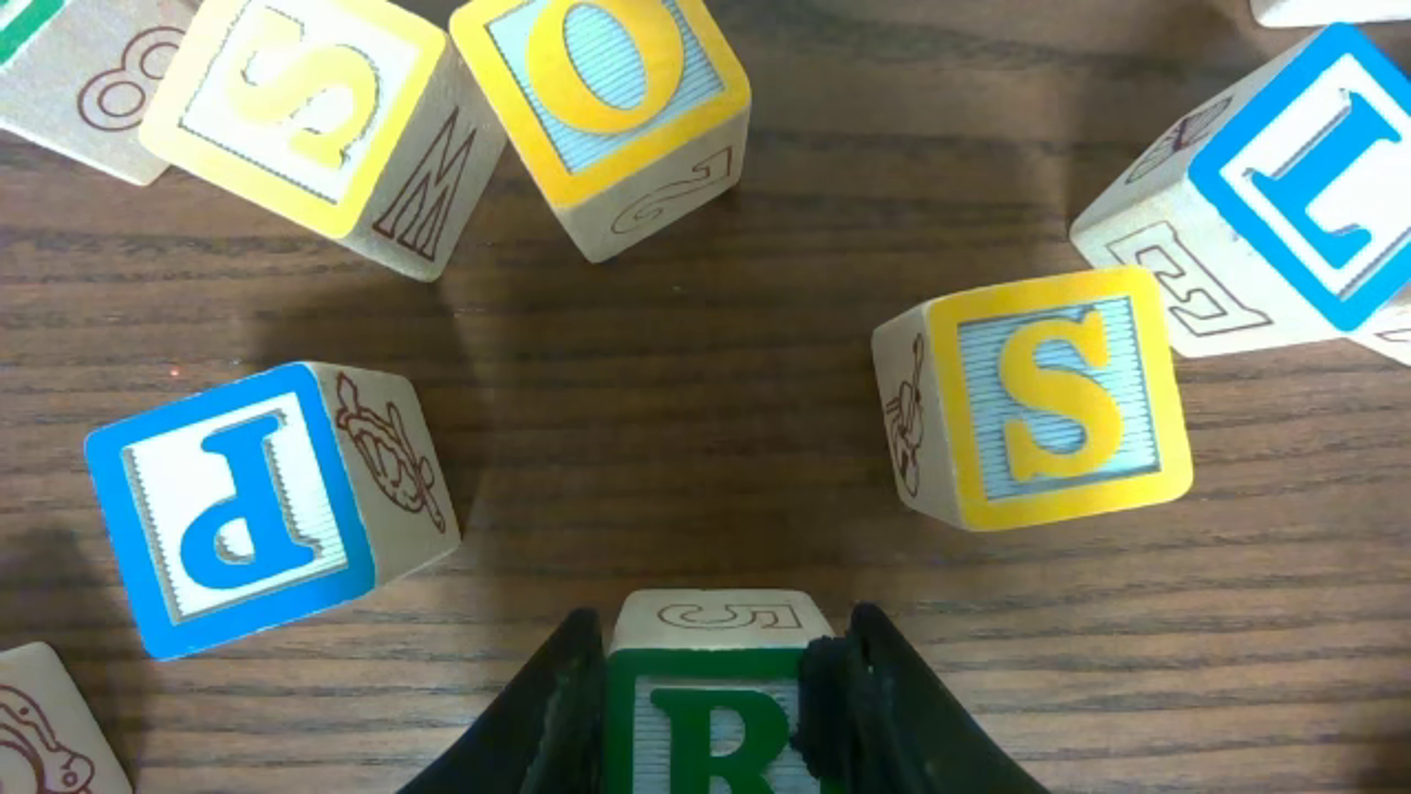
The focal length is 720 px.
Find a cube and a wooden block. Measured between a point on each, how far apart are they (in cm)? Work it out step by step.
Cube: at (708, 642), depth ≈ 8.1 cm
Wooden block: at (320, 111), depth ≈ 8.8 cm
Gap across the image ≈ 7.9 cm
Depth gap = 8.8 - 8.1 = 0.7 cm
Total distance = √(gap across the image² + depth gap²) = √(7.9² + 0.7²) = 7.9 cm
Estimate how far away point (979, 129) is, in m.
0.120
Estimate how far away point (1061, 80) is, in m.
0.120
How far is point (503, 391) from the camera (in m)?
0.117
